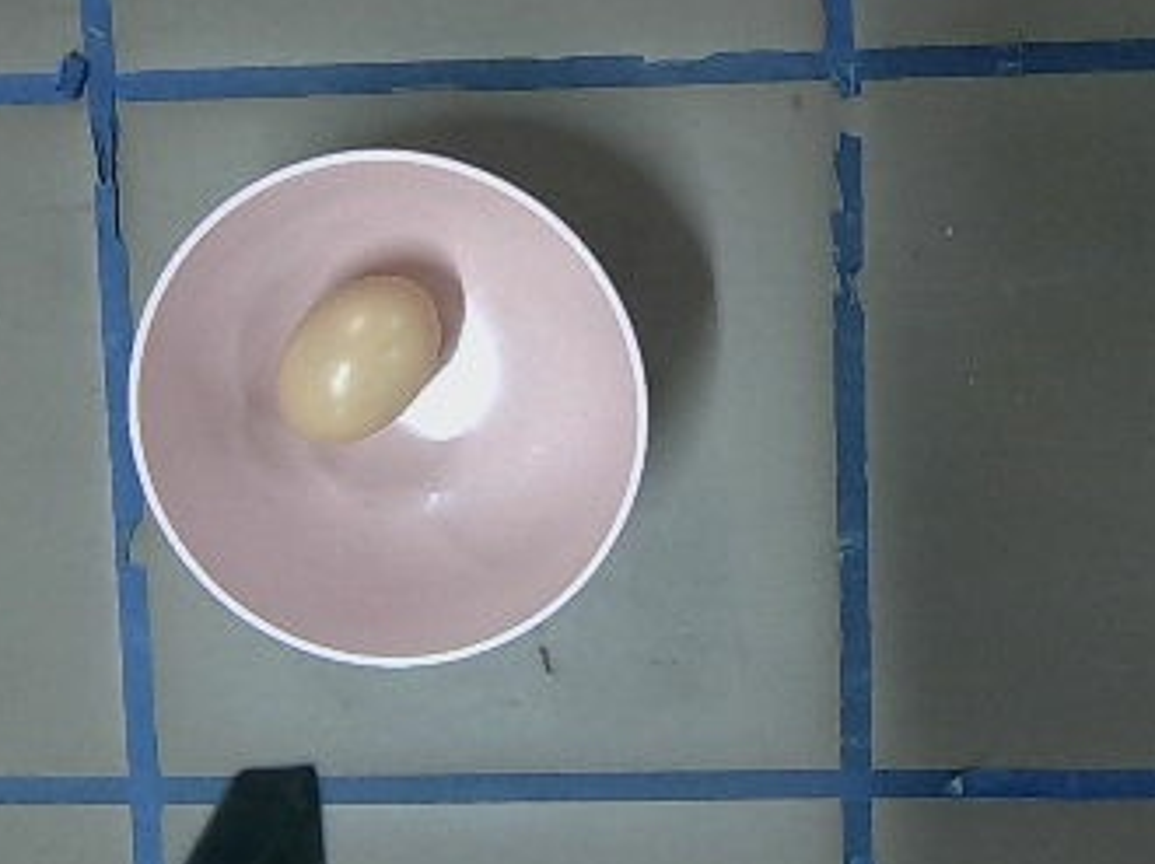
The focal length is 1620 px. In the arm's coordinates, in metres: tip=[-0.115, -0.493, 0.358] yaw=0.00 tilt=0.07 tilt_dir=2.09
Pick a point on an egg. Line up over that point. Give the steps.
Egg: at (365, 348)
Going straight down, the gripper lands at: (770, 341)
Error right in the image ≈ -0.123 m
Error up in the image ≈ 0.005 m
Image right, in the arm's axes = (cos(yaw), sin(yaw)) = (cos(0.00), sin(0.00)) = (1.000, 0.000)
Image up, in the arm's axes = (-sin(yaw), cos(yaw)) = (0.000, 1.000)
Move = error right · image right + error up · image up = -0.123 · (1.000, 0.000) + 0.005 · (0.000, 1.000) = (-0.123, 0.005) m
New position = tip + move = (-0.115, -0.493) + (-0.123, 0.005) = (-0.238, -0.488) m
Distance to move = √((-0.123)² + 0.005²) = 0.123 m
Lined up to begin with (within 0.02 m)? 0.123 ≥ 0.02, so no
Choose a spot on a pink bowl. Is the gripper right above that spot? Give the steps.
Pink bowl: at (411, 547)
Going straight down, the gripper lands at: (770, 341)
Error right in the image ≈ -0.114 m
Error up in the image ≈ -0.060 m
Image right, in the arm's axes = (cos(yaw), sin(yaw)) = (cos(0.00), sin(0.00)) = (1.000, 0.000)
Image up, in the arm's axes = (-sin(yaw), cos(yaw)) = (0.000, 1.000)
Move = error right · image right + error up · image up = -0.114 · (1.000, 0.000) + (-0.060) · (0.000, 1.000) = (-0.114, -0.060) m
New position = tip + move = (-0.115, -0.493) + (-0.114, -0.060) = (-0.229, -0.553) m
Distance to move = √((-0.114)² + (-0.060)²) = 0.129 m
Lined up (within 0.02 m)? 0.129 ≥ 0.02, so no
